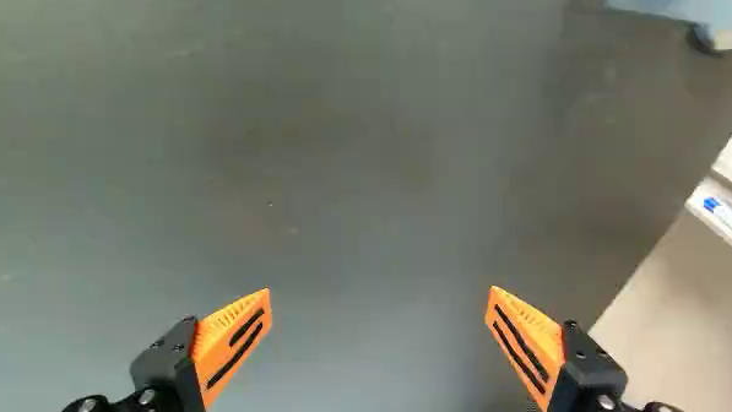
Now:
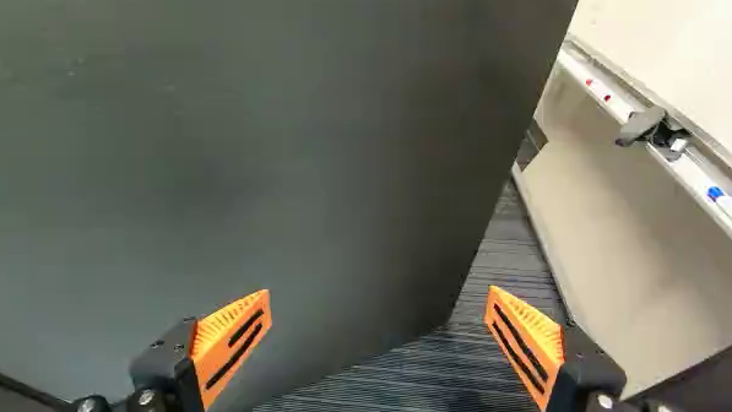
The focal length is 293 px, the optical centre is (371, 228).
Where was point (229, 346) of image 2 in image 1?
on the gripper
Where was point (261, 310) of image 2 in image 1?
on the gripper
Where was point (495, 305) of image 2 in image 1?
on the gripper
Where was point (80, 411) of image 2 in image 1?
on the gripper
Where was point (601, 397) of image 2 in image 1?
on the gripper
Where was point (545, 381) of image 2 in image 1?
on the gripper
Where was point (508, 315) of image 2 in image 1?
on the gripper
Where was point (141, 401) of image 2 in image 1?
on the gripper
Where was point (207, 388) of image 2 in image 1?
on the gripper
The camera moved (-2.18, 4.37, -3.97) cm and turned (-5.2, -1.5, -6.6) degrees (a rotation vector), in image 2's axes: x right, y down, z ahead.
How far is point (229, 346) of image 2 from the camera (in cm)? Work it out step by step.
Match in image 1: it moves with the camera, so can't triangulate
Depth by eye ≈ 14.4 cm
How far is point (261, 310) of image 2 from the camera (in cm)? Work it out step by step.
Match in image 1: it moves with the camera, so can't triangulate
Depth by eye ≈ 18.0 cm
